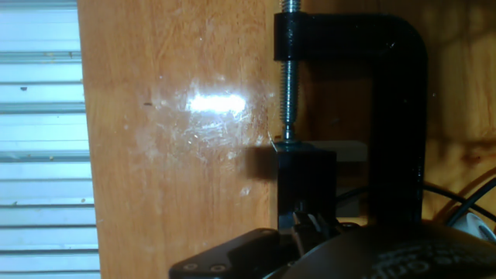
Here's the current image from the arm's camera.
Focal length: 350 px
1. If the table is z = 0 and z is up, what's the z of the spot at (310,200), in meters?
Its height is 0.082 m.
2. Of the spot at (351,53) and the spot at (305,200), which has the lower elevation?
The spot at (351,53) is lower.
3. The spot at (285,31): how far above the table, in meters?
It's 0.029 m up.
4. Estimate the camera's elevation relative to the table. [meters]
It's 0.326 m up.
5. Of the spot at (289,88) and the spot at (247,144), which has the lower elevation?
It's the spot at (247,144).
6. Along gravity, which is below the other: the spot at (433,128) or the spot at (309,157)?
It's the spot at (433,128).
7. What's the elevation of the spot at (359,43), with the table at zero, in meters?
It's 0.017 m up.
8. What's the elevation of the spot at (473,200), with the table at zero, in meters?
Its height is 0.017 m.
